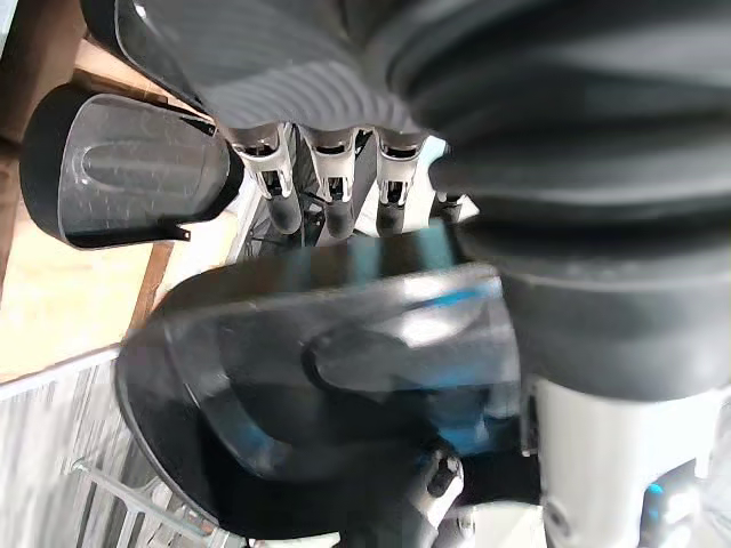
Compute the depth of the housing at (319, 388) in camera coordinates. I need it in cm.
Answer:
17.4 centimeters.
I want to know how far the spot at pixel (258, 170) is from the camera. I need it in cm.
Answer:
14.2 centimeters.
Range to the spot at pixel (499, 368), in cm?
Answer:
15.8 centimeters.
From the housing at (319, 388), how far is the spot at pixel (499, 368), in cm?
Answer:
8.8 centimeters.
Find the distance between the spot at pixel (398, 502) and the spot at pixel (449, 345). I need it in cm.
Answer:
8.0 centimeters.
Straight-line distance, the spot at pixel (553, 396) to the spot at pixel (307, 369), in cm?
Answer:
11.8 centimeters.
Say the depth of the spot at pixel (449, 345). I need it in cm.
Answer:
15.4 centimeters.
